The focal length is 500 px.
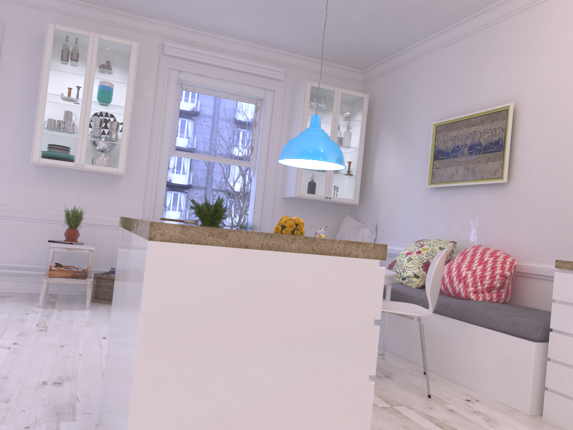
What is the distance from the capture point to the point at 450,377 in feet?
10.6

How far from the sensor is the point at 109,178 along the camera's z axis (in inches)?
202

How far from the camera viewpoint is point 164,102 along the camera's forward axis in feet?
17.5

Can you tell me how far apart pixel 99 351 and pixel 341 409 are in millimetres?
2152

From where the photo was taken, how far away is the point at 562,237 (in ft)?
11.2

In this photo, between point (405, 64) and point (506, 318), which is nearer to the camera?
point (506, 318)

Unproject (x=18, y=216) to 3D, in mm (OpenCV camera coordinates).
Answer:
(-2599, 14, 4817)

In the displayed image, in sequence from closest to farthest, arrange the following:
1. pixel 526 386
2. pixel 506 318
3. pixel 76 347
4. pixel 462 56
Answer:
pixel 526 386, pixel 506 318, pixel 76 347, pixel 462 56

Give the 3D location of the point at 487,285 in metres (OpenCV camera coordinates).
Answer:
(1.43, 0.50, 3.52)

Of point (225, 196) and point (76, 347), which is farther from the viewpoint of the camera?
point (225, 196)

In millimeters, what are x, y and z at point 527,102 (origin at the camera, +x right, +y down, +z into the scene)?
(1856, -864, 3822)

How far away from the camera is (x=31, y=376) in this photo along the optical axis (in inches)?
97.7

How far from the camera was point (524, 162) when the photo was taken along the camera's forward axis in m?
3.80

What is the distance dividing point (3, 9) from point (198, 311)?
489 cm

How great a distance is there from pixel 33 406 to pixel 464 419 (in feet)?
6.63

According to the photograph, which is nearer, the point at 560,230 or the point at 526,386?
the point at 526,386

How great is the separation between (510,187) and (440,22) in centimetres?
178

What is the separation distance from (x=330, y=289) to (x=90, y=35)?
4337 millimetres

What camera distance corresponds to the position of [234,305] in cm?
123

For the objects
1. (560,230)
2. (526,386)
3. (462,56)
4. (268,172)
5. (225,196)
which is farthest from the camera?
(225,196)

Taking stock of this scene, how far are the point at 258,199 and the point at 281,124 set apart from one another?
92 centimetres

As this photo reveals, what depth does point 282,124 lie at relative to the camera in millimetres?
5853

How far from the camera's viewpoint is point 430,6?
171 inches
